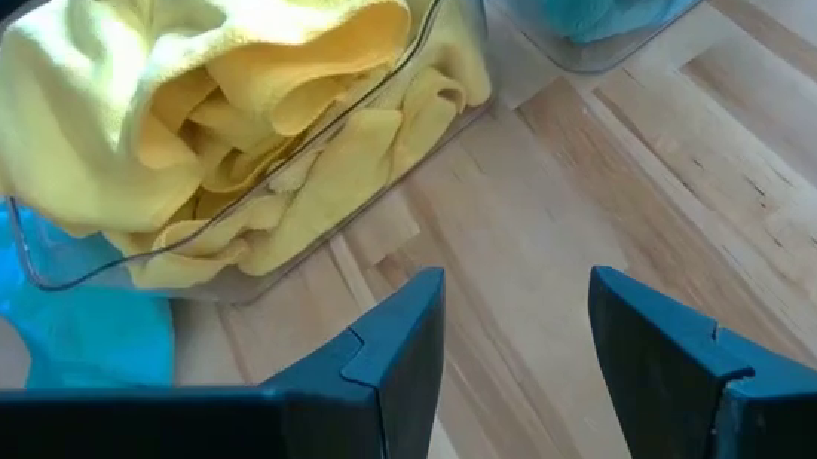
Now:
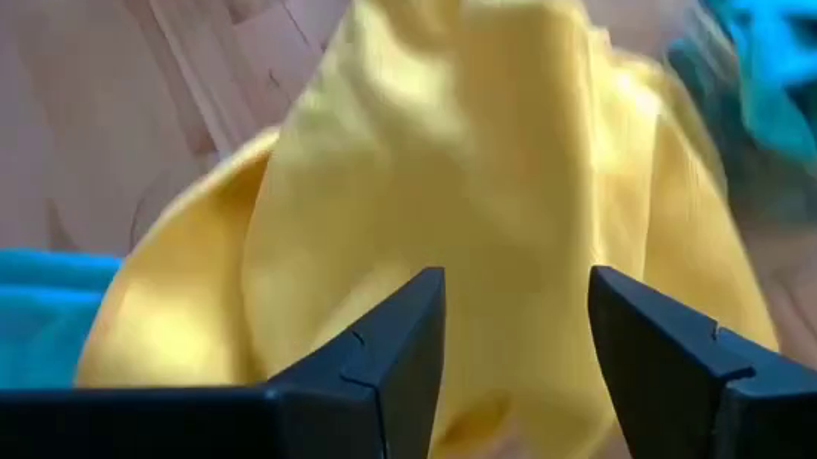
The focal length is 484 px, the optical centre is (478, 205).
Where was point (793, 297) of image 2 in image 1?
[612, 106]
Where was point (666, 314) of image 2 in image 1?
on the gripper
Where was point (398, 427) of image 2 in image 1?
on the gripper
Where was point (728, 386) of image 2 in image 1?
on the gripper
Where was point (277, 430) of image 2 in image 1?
on the gripper
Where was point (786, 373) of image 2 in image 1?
on the gripper
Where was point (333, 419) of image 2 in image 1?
on the gripper
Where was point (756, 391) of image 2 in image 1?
on the gripper
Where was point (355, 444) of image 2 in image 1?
on the gripper
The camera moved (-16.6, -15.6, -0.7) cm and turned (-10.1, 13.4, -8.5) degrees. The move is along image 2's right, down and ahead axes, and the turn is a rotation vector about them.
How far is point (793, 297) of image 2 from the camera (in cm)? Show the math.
Match in image 1: (612, 106)
Lens distortion: small
Without the rotation = (612, 106) rotated by (10.1, -13.4, 8.5) degrees = (519, 32)
Shift in x = 519 - 793 = -274 px
Pixels from centre = 519 - 478 = 41 px
Depth = (focal length * move right - pixels from centre * move ahead) / shift = (484 * (-16.6) - 41 * (-0.7)) / (-274) = (-8034.4 - (-28.7)) / (-274) = -8005.7 / (-274) = 29.2 cm
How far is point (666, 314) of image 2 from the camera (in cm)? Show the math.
Match in image 1: it moves with the camera, so can't triangulate
Estimated depth: about 8.0 cm
